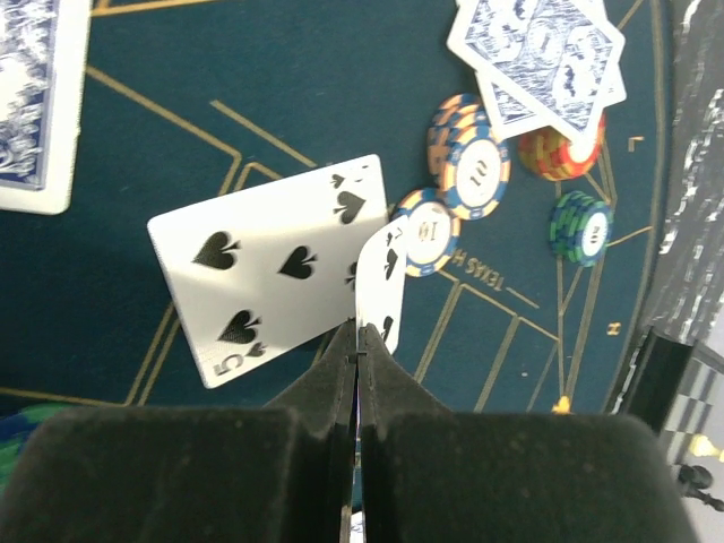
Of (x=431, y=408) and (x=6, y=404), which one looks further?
(x=6, y=404)

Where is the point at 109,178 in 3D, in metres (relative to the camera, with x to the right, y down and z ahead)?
(-0.070, -0.027, 0.122)

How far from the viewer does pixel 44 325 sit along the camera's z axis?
0.399 ft

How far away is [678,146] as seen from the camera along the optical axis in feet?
1.164

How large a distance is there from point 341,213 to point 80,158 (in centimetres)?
8.6

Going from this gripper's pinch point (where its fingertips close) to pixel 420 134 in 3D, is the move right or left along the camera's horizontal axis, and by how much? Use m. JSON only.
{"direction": "right", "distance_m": 0.026}

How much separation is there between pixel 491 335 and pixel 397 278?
0.103m

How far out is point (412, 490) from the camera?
31mm

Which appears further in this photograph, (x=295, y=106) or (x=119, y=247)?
(x=295, y=106)

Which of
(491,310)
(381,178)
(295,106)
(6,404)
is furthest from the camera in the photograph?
(491,310)

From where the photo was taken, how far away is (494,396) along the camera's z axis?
0.894ft

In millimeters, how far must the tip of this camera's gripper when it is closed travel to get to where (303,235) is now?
42

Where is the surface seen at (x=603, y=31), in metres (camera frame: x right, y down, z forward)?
(0.115, -0.117, 0.209)

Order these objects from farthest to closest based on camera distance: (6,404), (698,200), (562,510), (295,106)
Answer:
(698,200), (295,106), (6,404), (562,510)

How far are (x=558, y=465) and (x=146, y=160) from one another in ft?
0.428

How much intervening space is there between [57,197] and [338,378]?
0.293 ft

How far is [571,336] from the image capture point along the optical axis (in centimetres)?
31.4

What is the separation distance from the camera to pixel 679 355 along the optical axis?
40.2 cm

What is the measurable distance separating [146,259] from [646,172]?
34.0 cm

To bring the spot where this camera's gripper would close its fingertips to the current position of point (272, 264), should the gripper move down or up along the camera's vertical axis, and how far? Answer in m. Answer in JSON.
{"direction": "up", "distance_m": 0.024}

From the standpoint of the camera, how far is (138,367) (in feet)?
0.459

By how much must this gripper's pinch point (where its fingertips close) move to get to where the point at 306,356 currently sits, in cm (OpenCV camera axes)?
(-2.1, 1.3, 2.9)

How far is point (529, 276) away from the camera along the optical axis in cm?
26.3

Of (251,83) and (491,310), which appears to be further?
(491,310)

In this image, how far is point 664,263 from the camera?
40.0cm

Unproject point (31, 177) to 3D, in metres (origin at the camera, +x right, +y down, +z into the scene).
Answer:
(-0.084, -0.025, 0.112)

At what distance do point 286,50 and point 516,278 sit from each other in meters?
0.176
